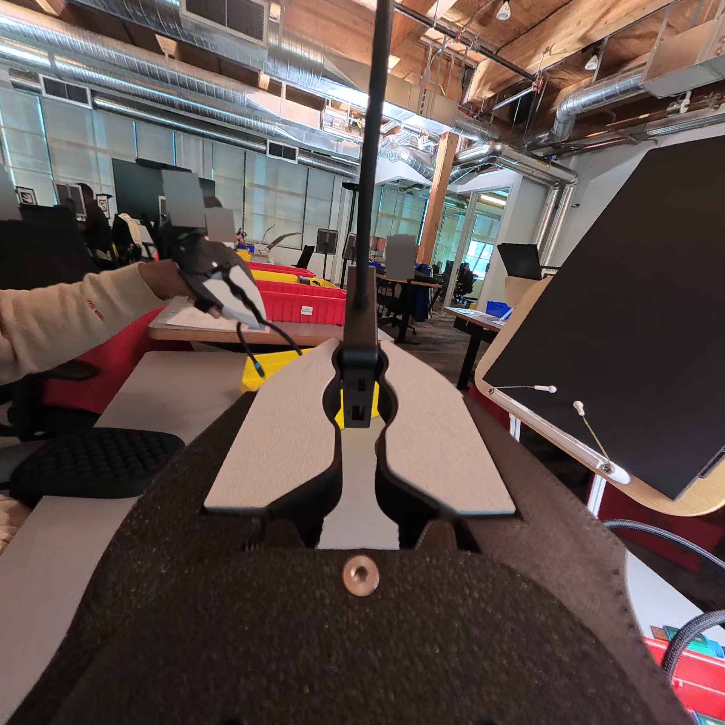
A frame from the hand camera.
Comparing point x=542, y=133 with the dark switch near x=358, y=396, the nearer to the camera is the dark switch near x=358, y=396.
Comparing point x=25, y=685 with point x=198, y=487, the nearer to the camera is point x=198, y=487.
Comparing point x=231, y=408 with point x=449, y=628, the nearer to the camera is point x=449, y=628.
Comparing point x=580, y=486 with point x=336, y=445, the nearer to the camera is point x=336, y=445.
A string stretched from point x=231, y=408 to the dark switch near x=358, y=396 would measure 5 cm.
